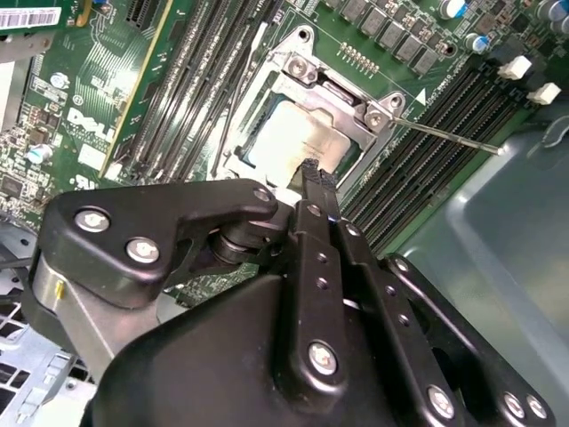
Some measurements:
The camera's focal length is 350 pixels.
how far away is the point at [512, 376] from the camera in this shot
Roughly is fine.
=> 9 cm
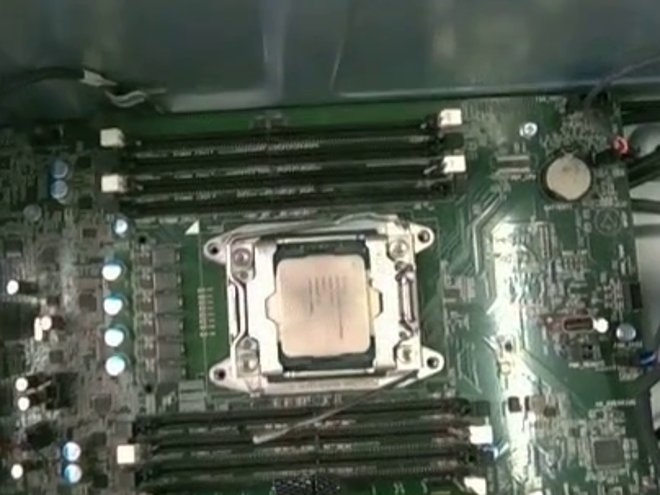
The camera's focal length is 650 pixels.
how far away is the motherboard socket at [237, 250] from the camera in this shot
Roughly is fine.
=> 28 cm
